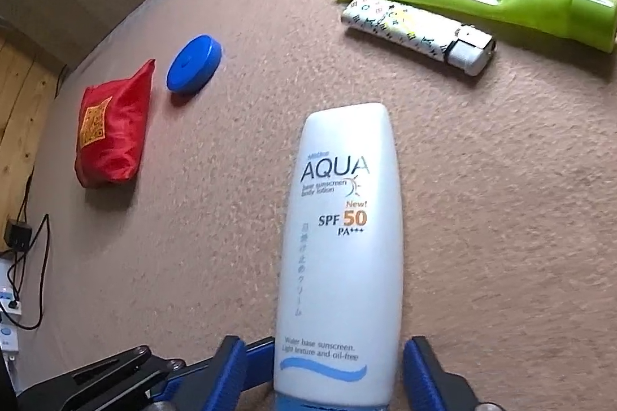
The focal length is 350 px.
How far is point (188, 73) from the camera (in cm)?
21.4
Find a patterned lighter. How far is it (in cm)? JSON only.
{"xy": [418, 34], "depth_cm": 13.2}
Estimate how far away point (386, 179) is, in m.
0.122
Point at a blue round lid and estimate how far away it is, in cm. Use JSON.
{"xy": [195, 63], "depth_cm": 21.2}
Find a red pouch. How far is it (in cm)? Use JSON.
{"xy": [113, 132], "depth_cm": 21.7}
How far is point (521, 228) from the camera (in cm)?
11.2
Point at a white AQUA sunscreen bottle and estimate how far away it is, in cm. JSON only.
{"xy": [342, 245], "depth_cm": 11.7}
